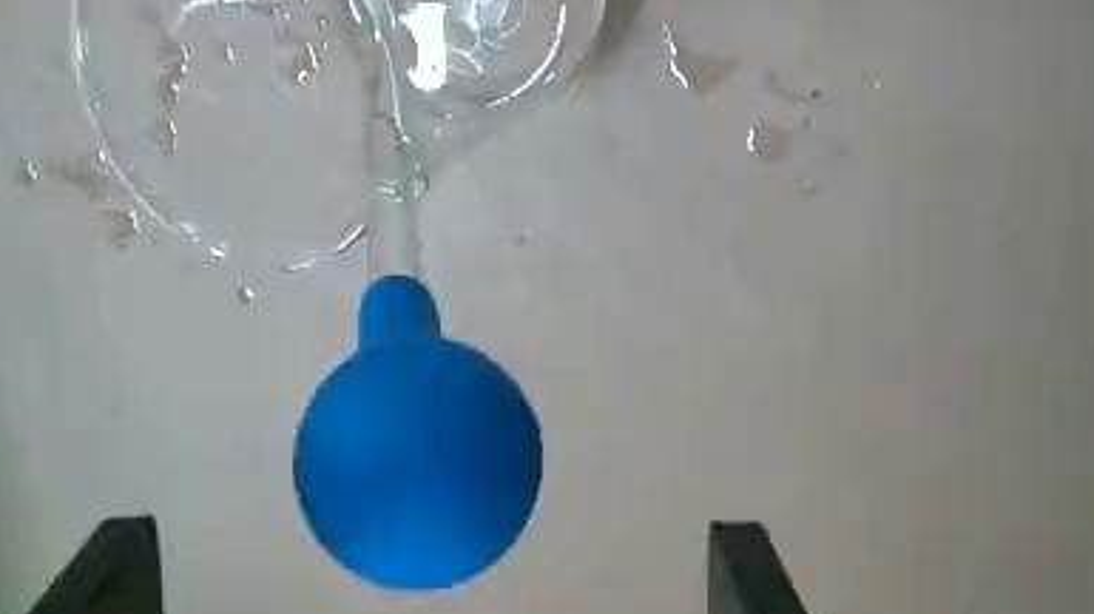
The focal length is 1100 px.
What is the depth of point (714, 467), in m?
0.358
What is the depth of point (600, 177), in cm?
34.4
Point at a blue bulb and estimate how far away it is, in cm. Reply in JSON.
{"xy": [419, 442], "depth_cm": 14.1}
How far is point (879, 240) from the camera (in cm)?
30.9
